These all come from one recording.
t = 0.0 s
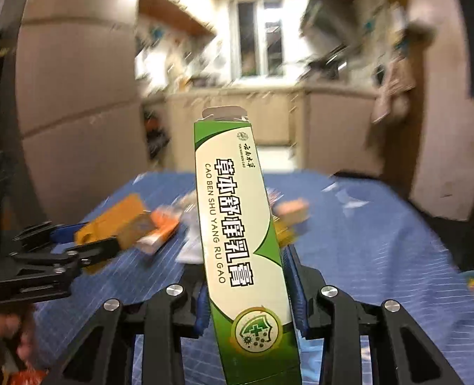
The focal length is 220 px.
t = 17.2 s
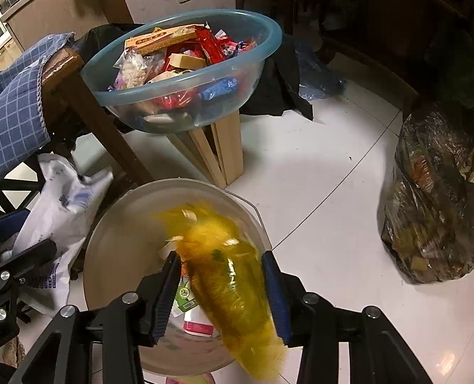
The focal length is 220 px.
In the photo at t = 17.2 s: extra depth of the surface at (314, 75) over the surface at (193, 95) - 17.0 inches
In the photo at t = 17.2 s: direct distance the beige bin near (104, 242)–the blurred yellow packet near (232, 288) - 10.2 inches
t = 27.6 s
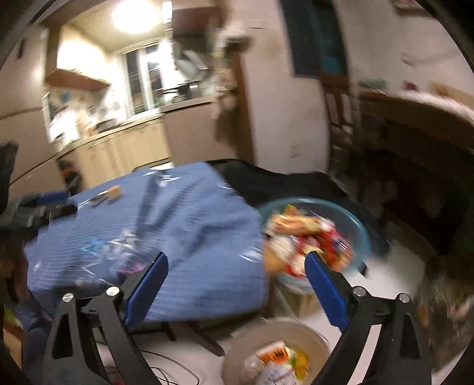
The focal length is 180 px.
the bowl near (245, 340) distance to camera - 14.4 inches
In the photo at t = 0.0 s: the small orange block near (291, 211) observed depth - 14.1 inches
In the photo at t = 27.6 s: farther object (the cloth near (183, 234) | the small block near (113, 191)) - The small block
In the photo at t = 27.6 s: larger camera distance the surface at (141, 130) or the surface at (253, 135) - The surface at (141, 130)
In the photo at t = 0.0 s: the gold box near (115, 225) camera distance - 6.9 inches
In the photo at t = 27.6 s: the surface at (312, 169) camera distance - 55.2 inches
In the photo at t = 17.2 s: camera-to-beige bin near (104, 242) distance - 10.8 inches
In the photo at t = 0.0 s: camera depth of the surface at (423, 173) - 31.9 inches
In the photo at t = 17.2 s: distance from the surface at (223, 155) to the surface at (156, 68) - 9.2 inches
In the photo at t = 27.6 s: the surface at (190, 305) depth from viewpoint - 9.5 inches
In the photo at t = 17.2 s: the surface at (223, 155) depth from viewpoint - 18.6 inches
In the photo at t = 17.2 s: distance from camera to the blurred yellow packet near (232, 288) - 4.0 inches
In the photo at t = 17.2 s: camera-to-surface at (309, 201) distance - 21.4 inches
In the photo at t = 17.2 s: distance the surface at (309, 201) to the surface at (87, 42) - 39.4 inches
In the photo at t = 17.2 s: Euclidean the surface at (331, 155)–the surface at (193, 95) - 18.7 inches
